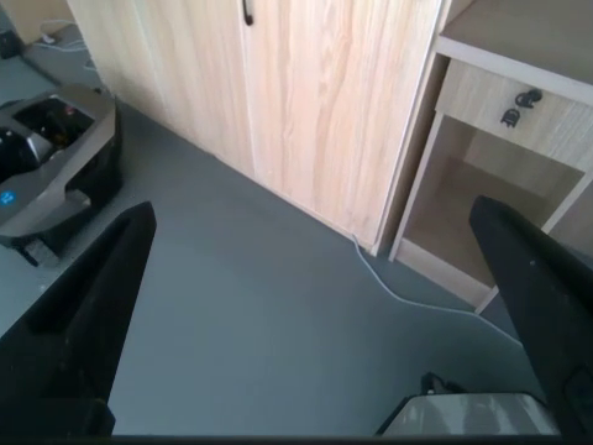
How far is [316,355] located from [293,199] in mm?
436

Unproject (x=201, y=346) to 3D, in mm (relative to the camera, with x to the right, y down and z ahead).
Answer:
(-234, 305, 987)

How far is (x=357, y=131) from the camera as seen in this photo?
0.89 metres

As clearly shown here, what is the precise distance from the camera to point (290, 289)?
1.09m

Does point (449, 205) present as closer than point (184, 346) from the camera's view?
No

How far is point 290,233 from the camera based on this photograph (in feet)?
3.94

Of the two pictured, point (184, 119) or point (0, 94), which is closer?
point (184, 119)

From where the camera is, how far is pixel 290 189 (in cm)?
115.7

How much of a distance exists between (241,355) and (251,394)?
0.10 m

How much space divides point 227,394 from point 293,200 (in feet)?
1.80

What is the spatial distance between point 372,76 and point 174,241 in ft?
2.35

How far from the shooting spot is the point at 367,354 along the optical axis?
99.4cm

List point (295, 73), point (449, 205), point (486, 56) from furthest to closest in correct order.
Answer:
point (449, 205), point (295, 73), point (486, 56)

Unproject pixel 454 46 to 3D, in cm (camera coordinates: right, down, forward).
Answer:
(24.9, -28.0, 66.7)

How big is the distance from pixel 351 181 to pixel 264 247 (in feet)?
1.09

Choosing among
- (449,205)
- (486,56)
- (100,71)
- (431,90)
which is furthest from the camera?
(100,71)

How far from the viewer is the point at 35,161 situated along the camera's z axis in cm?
107.8

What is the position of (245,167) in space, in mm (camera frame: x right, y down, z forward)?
(-158, -166, 1228)

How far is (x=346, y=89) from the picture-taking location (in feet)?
2.73

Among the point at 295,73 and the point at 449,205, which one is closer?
the point at 295,73

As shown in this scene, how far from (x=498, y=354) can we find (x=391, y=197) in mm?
463

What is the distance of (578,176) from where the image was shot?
29.21 inches

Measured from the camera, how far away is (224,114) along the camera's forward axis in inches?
44.16
